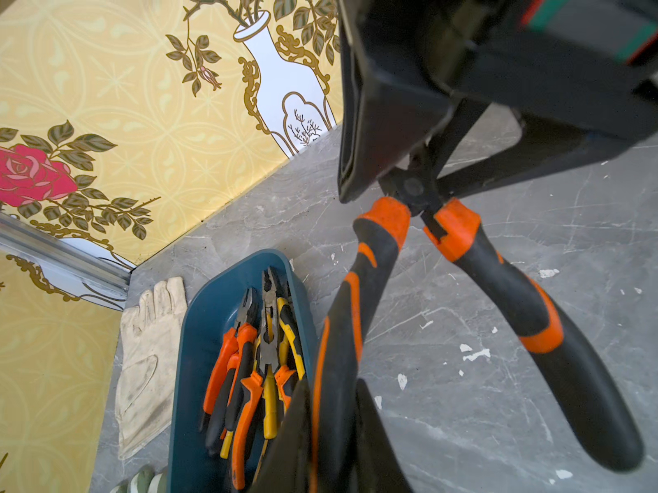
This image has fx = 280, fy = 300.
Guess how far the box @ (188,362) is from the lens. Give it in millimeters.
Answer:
That's 332 millimeters.
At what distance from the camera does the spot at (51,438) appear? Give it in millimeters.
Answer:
411 millimeters or so.
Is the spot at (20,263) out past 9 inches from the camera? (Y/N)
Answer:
Y.
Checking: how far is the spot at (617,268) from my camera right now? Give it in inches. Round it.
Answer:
The spot at (617,268) sits about 9 inches away.
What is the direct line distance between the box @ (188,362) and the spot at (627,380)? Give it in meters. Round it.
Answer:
I get 0.41 meters.
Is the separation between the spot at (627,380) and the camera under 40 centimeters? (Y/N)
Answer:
Y.
